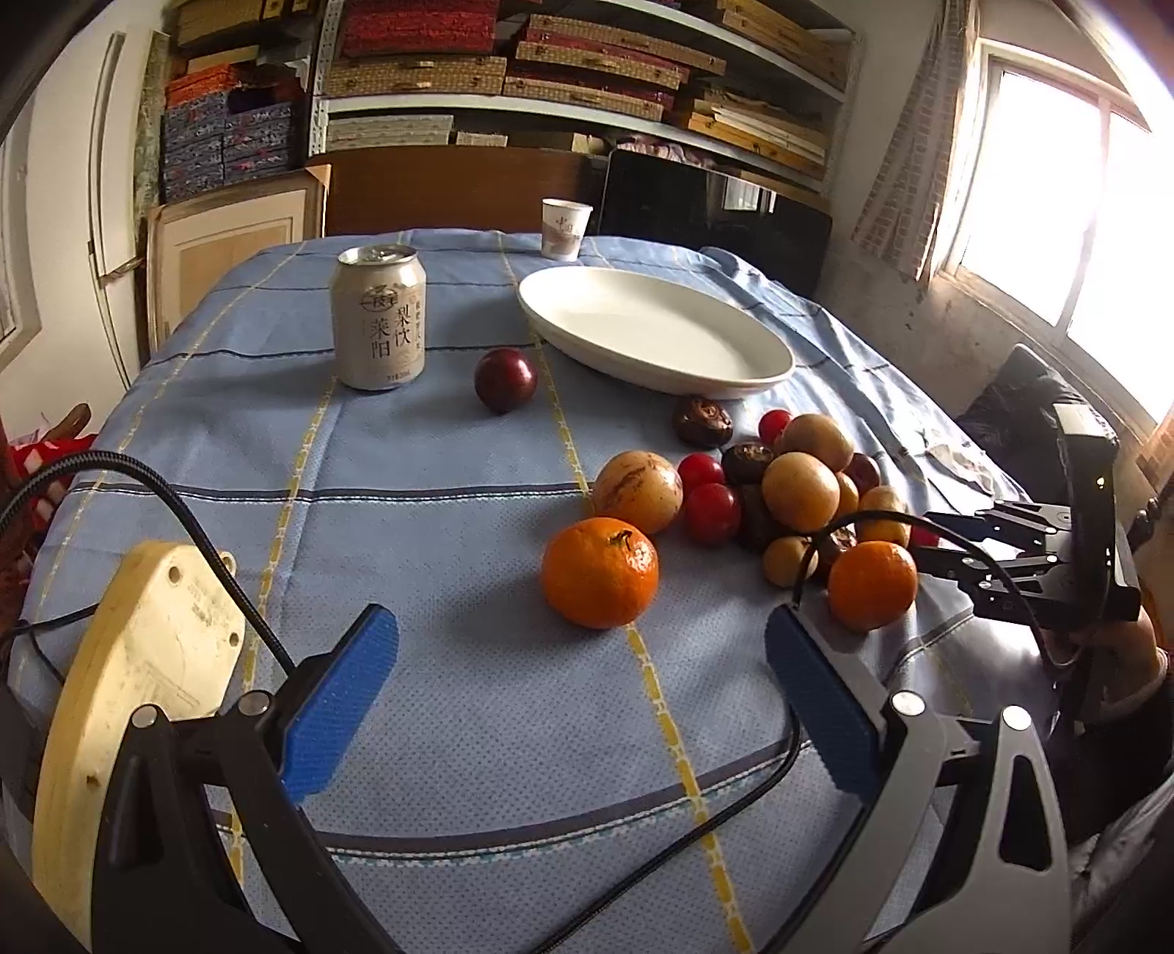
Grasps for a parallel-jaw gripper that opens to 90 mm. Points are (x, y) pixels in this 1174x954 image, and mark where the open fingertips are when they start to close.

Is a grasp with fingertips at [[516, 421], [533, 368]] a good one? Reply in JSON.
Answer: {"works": false, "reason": "blocked"}

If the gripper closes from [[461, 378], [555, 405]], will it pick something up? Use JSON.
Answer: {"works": true}

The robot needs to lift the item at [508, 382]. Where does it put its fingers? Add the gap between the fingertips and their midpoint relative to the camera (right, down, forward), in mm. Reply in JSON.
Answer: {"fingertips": [[451, 386], [557, 404]], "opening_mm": 71, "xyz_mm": [-50, -58, 287]}

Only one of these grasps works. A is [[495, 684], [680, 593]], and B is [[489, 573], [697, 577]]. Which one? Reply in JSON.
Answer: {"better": "B", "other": "slips"}

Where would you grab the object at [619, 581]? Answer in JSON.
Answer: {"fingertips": [[503, 626], [676, 555]]}

